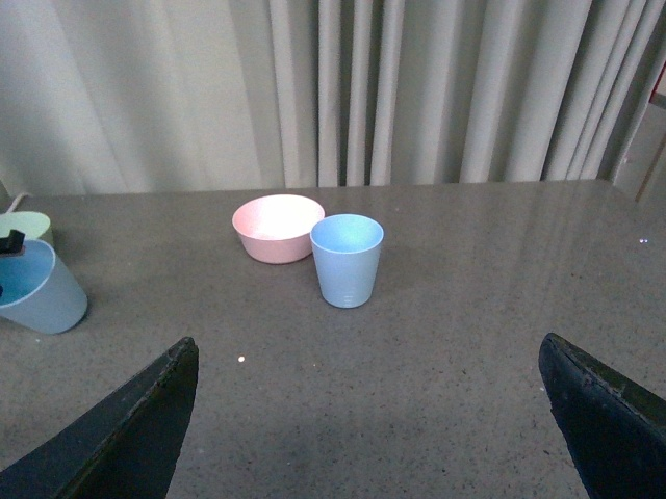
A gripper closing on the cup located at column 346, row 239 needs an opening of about 2.6 in.
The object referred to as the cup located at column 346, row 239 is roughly 4.0 in long.
